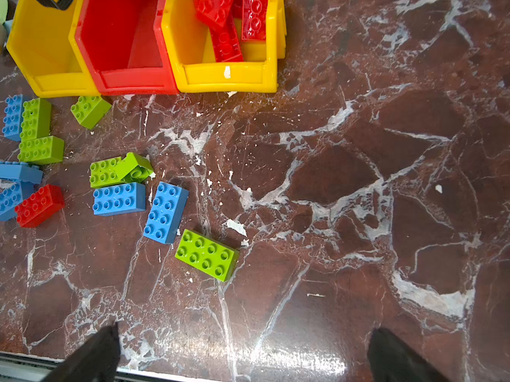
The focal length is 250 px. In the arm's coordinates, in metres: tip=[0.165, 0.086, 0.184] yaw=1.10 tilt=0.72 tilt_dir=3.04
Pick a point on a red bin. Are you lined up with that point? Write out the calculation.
Red bin: at (120, 40)
Where the gripper would land if lowered straight down: (289, 280)
Error right in the picture ≈ -0.222 m
Error up in the picture ≈ 0.301 m
Picture right, in the arm's axes = (cos(yaw), sin(yaw)) = (cos(1.10), sin(1.10)) = (0.454, 0.891)
Picture up, in the arm's axes = (-sin(yaw), cos(yaw)) = (-0.891, 0.454)
Move = error right · picture right + error up · picture up = -0.222 · (0.454, 0.891) + 0.301 · (-0.891, 0.454) = (-0.369, -0.061) m
New position = tip + move = (0.165, 0.086) + (-0.369, -0.061) = (-0.204, 0.025) m
Length of the move = √((-0.369)² + (-0.061)²) = 0.374 m
Lined up (within 0.02 m)? 0.374 ≥ 0.02, so no
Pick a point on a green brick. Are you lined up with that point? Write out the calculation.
Green brick: at (210, 256)
Where the gripper would land if lowered straight down: (289, 280)
Error right in the picture ≈ -0.081 m
Error up in the picture ≈ 0.023 m
Picture right, in the arm's axes = (cos(yaw), sin(yaw)) = (cos(1.10), sin(1.10)) = (0.454, 0.891)
Picture up, in the arm's axes = (-sin(yaw), cos(yaw)) = (-0.891, 0.454)
Move = error right · picture right + error up · picture up = -0.081 · (0.454, 0.891) + 0.023 · (-0.891, 0.454) = (-0.057, -0.062) m
New position = tip + move = (0.165, 0.086) + (-0.057, -0.062) = (0.108, 0.024) m
Length of the move = √((-0.057)² + (-0.062)²) = 0.084 m
Lined up (within 0.02 m)? 0.084 ≥ 0.02, so no
